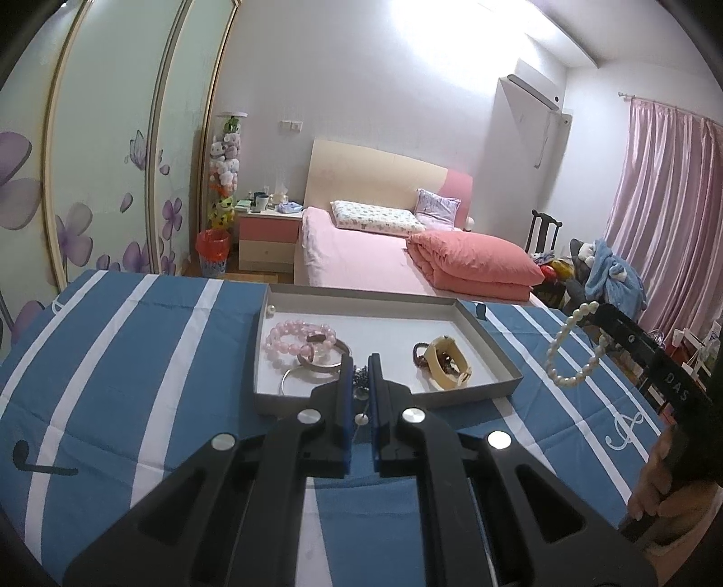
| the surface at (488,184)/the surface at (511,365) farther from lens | The surface at (488,184). |
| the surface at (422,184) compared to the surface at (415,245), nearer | The surface at (415,245). |
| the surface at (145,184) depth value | 104 centimetres. |
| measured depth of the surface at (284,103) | 173 centimetres. |
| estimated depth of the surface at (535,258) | 219 centimetres. |
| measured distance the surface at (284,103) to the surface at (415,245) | 151 centimetres. |
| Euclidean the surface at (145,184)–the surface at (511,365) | 165 centimetres. |
